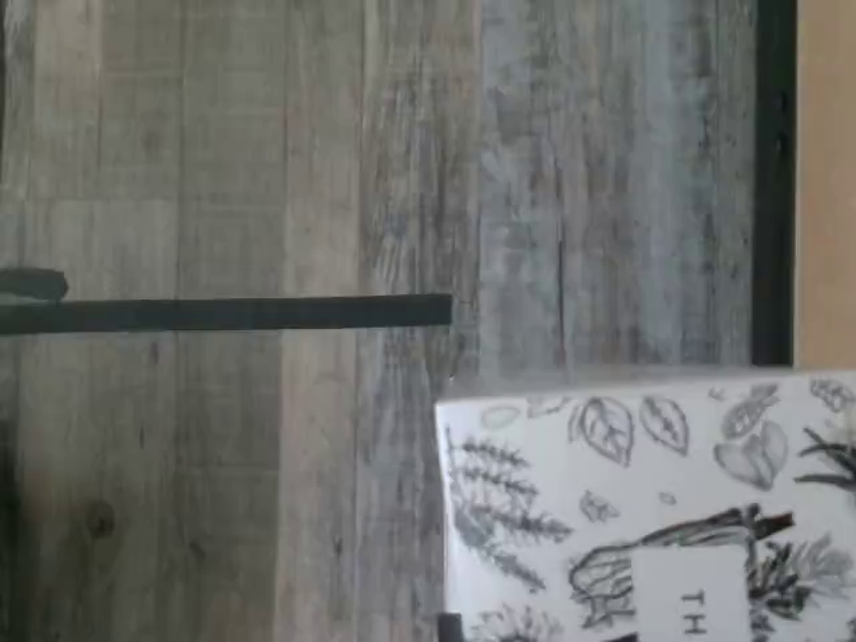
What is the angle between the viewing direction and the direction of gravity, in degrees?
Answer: 8 degrees
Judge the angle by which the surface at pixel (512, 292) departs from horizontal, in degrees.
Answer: 0 degrees
